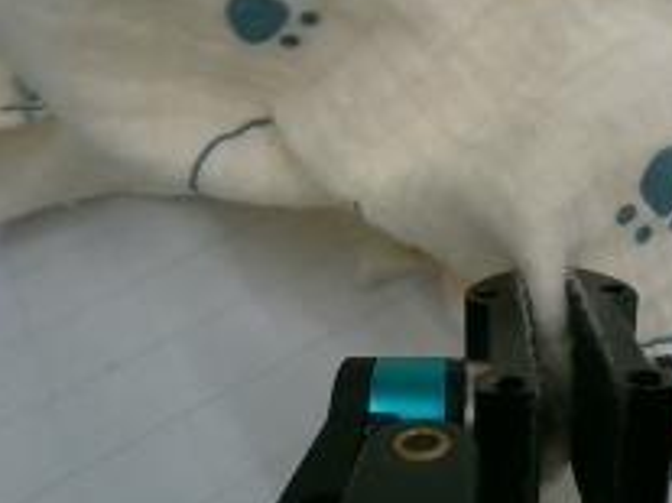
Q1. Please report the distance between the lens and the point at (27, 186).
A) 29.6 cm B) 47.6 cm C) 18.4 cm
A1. C)

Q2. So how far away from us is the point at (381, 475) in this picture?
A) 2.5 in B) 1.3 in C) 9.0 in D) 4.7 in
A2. A)

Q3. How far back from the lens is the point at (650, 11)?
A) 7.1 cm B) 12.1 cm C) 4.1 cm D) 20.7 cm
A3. B)

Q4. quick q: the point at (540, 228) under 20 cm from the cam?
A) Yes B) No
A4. A)

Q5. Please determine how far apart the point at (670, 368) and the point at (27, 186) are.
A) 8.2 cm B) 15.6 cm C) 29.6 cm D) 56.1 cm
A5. B)

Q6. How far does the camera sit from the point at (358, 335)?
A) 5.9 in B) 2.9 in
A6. A)

